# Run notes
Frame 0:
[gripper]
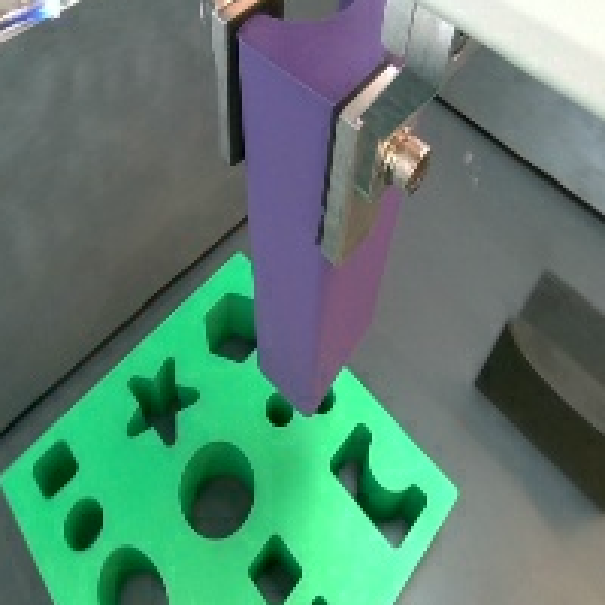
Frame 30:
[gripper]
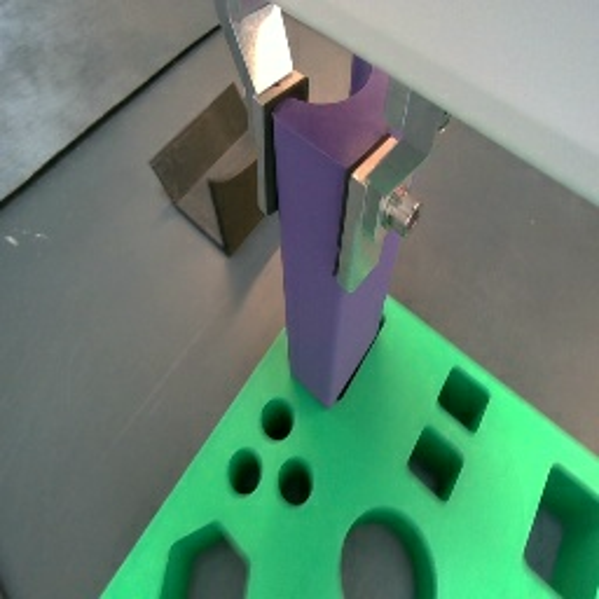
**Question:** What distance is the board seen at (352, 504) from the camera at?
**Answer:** Estimated at 21.7 cm.

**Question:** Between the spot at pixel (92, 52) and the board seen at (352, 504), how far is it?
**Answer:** Best guess: 46.4 cm.

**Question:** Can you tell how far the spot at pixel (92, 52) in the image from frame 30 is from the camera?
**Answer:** Looks like 42.8 cm.

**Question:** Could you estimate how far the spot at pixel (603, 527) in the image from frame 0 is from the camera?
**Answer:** The spot at pixel (603, 527) in the image from frame 0 sits about 39.1 cm away.

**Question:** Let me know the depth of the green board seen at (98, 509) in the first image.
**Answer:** That's 33.1 cm.

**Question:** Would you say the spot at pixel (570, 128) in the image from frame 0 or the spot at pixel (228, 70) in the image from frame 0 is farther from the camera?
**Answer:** The spot at pixel (570, 128) in the image from frame 0 is the more distant one.

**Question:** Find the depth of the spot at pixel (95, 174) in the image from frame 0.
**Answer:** Approximately 39.9 cm.

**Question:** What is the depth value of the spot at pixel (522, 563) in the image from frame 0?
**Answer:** Approximately 37.3 cm.

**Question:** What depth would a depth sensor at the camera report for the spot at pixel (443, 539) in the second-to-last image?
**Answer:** 37.7 cm, roughly.

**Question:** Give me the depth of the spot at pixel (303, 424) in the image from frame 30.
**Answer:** About 23.8 cm from the camera.

